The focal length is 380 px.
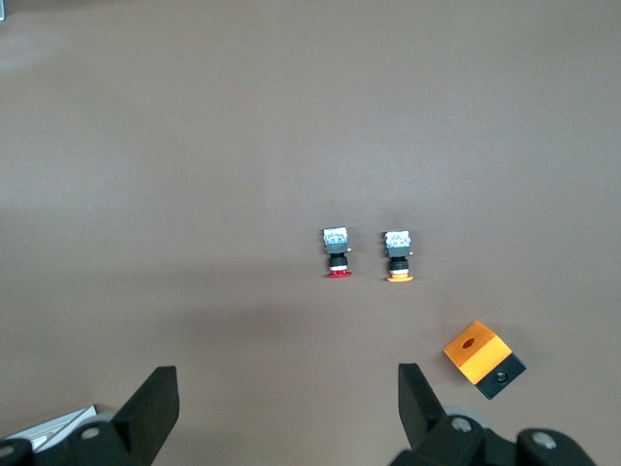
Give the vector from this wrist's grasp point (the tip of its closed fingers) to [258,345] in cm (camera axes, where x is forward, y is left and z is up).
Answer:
(44.4, 7.7, -11.9)

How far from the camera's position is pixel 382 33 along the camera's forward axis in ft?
1.860

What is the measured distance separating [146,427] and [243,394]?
535 millimetres

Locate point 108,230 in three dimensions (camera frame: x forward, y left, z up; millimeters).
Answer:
(608, 333, 6)

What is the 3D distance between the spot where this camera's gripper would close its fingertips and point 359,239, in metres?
0.437

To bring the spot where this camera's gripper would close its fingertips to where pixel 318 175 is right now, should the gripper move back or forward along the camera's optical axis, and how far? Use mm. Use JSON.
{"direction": "forward", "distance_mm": 422}

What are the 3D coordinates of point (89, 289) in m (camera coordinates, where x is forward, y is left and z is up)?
(0.615, 0.368, -0.091)

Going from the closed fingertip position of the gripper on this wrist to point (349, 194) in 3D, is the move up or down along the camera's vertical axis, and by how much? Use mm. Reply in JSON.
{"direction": "up", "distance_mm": 122}

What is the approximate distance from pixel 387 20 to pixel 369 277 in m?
0.393

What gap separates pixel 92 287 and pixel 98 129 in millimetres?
258

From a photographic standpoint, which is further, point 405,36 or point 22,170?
point 22,170

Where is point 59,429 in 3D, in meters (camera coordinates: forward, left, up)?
(0.558, 0.380, -0.293)

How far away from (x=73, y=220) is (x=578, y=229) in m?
0.802

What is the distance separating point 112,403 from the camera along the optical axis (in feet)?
2.045

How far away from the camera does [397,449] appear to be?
60.8 centimetres

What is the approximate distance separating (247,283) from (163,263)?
0.465 feet

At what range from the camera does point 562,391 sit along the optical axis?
58.9 centimetres

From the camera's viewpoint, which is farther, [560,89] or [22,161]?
[22,161]

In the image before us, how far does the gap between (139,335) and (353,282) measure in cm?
36.3

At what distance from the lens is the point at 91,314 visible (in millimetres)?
617

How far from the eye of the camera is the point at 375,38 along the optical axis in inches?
22.35

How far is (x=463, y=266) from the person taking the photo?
585 millimetres

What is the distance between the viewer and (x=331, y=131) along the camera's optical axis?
0.581m

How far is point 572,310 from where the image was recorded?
58.0 cm
